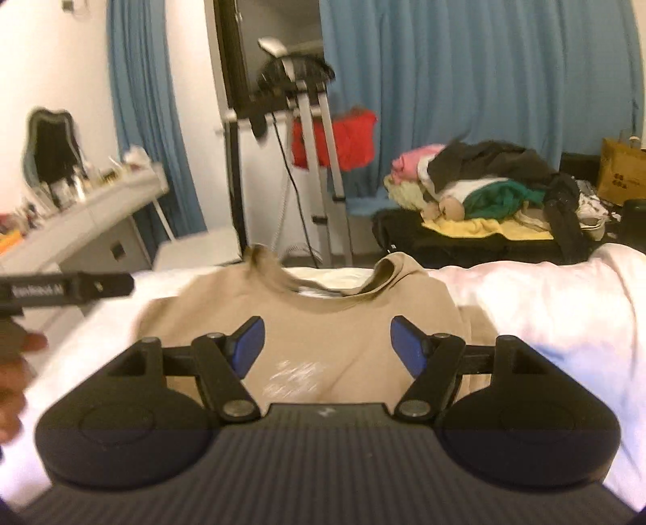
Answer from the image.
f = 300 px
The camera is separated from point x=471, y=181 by 875 millimetres.
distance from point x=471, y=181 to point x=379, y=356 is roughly 778 millimetres
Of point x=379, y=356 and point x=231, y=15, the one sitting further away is point x=231, y=15.
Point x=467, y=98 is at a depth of 1069 millimetres.
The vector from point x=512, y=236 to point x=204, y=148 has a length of 1524 millimetres.
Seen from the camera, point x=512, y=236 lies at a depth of 821 millimetres.
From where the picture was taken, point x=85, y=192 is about 1094 millimetres away.
